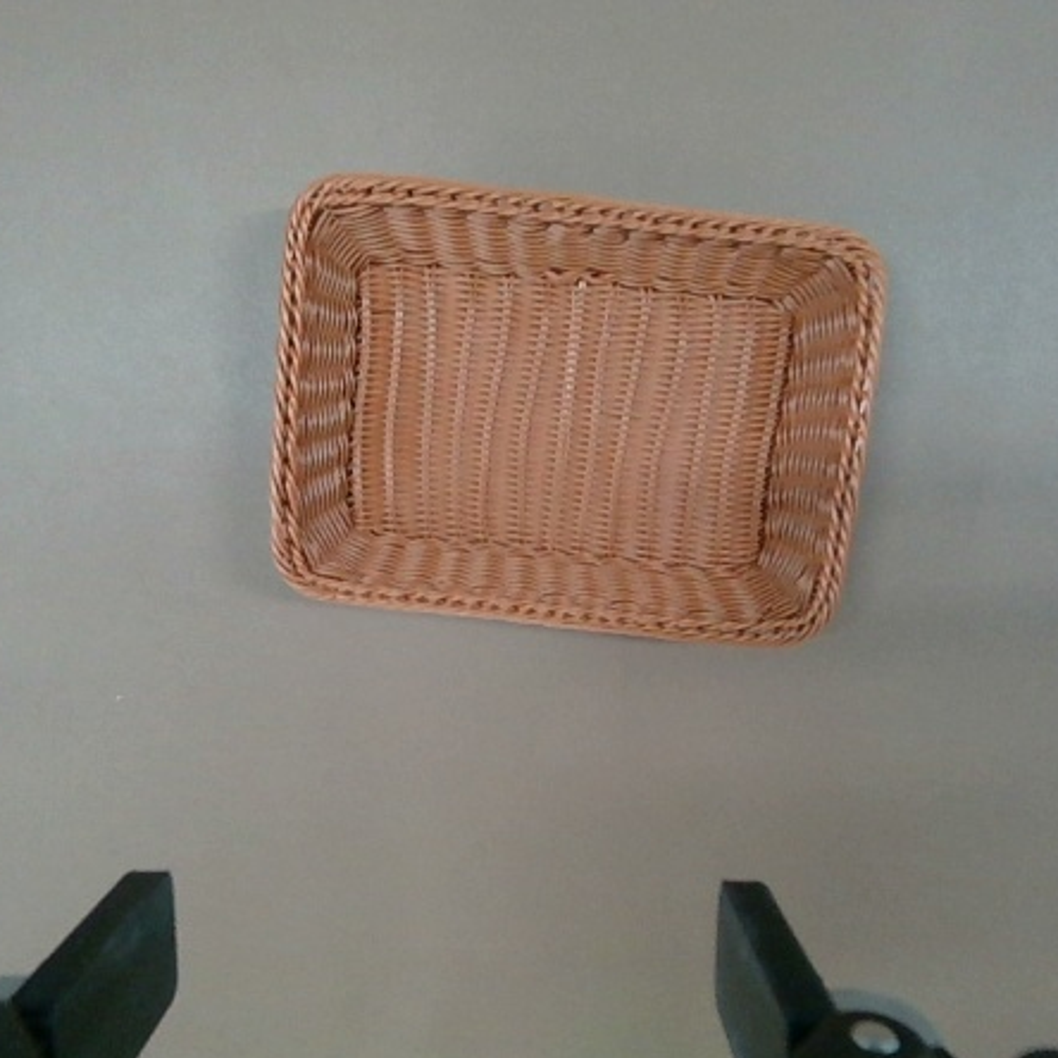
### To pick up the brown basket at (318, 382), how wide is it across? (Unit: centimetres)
around 34.7 cm

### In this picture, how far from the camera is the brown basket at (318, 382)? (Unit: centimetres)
around 56.2 cm

